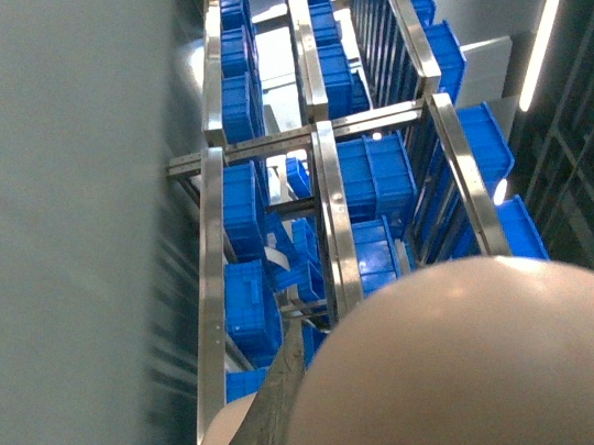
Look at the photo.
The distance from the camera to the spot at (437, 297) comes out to 3.0 inches.
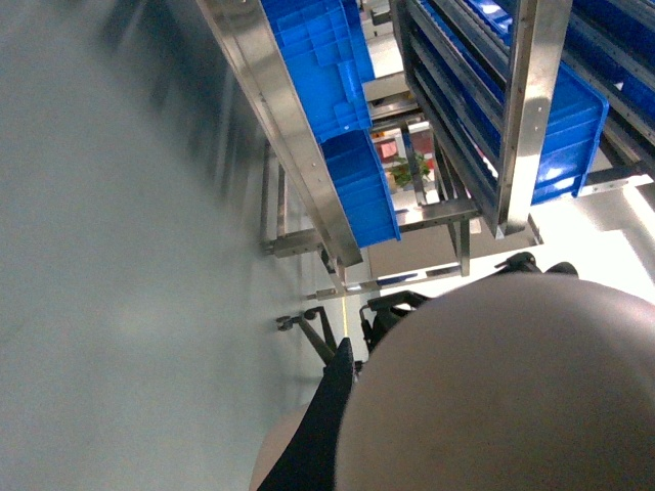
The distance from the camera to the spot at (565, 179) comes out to 49.8 inches.
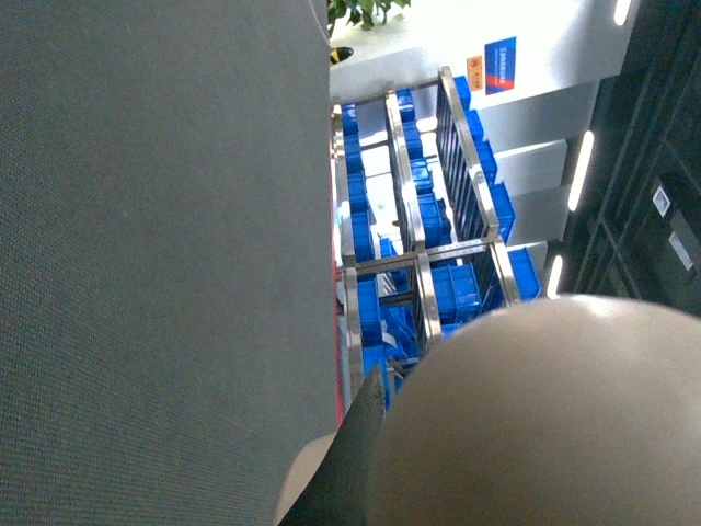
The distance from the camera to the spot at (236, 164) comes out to 18.4 inches.
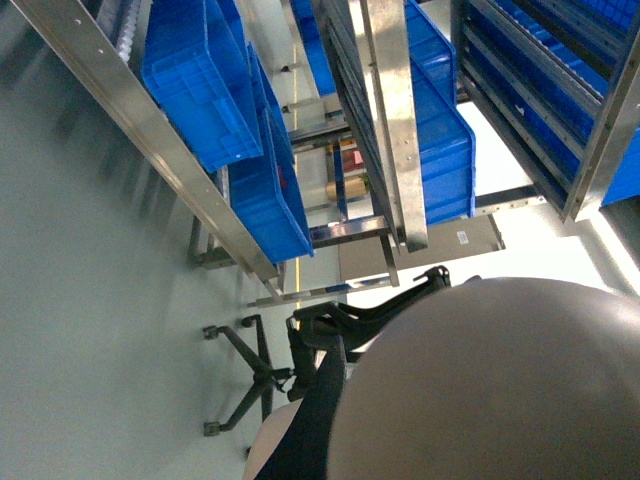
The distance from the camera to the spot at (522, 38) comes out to 53.1 inches.
